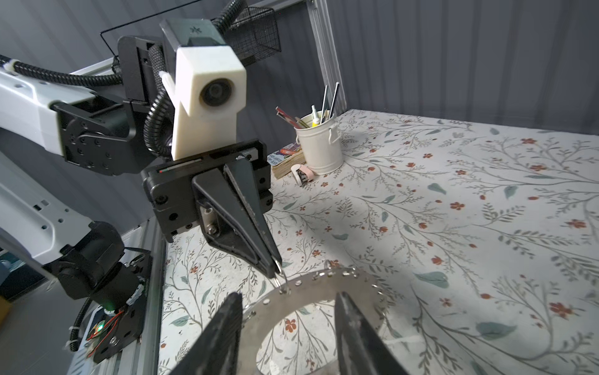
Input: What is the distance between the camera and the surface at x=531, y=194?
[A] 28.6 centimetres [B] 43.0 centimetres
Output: [A] 28.6 centimetres
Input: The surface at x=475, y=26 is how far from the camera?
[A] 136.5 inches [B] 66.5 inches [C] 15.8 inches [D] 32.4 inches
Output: [C] 15.8 inches
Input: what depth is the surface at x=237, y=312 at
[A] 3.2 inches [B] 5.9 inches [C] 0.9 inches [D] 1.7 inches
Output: [A] 3.2 inches
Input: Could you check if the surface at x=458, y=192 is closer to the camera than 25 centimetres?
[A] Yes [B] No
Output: [B] No
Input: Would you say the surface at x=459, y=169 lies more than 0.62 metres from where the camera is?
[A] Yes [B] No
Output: [B] No
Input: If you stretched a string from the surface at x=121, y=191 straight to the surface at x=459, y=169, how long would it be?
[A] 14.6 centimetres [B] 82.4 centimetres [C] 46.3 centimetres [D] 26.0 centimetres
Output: [B] 82.4 centimetres
